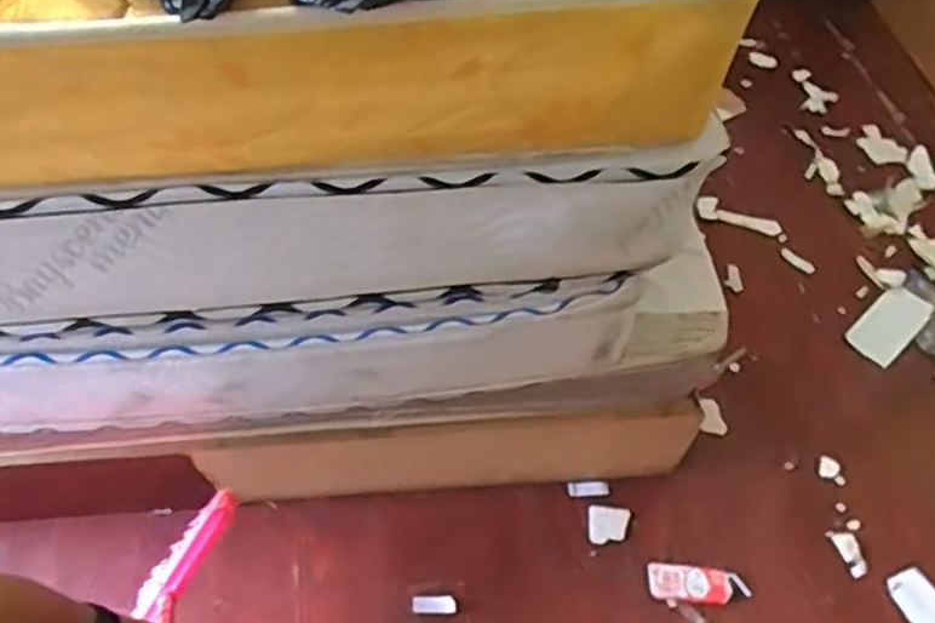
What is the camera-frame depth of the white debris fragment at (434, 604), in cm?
136.0
